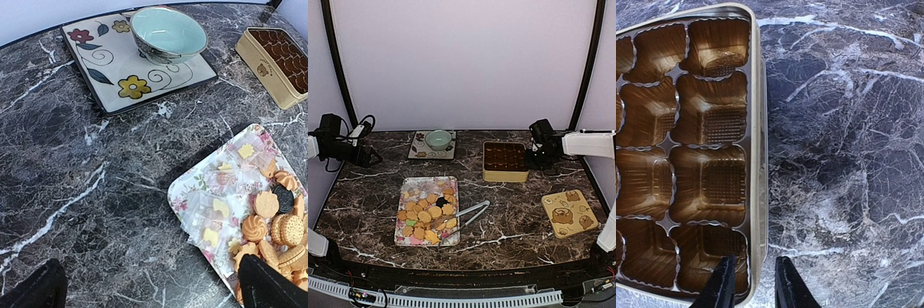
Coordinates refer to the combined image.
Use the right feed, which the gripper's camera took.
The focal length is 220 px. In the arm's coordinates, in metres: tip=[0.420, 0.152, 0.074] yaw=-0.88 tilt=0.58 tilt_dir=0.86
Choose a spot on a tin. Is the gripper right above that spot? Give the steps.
Tin: at (759, 128)
Where the gripper would land: (756, 263)
Error right in the picture ≈ 0.002 m
Error up in the picture ≈ 0.066 m
Picture right, in the arm's axes = (cos(yaw), sin(yaw)) = (cos(-0.88), sin(-0.88)) = (0.637, -0.771)
Picture up, in the arm's axes = (-sin(yaw), cos(yaw)) = (0.771, 0.637)
Move = error right × picture right + error up × picture up = 0.002 × (0.637, -0.771) + 0.066 × (0.771, 0.637) = (0.052, 0.041) m
New position = tip + move = (0.420, 0.152) + (0.052, 0.041) = (0.472, 0.193) m
Distance to move = √(0.052² + 0.041²) = 0.066 m
Lined up (within 0.02 m)? 0.066 ≥ 0.02, so no
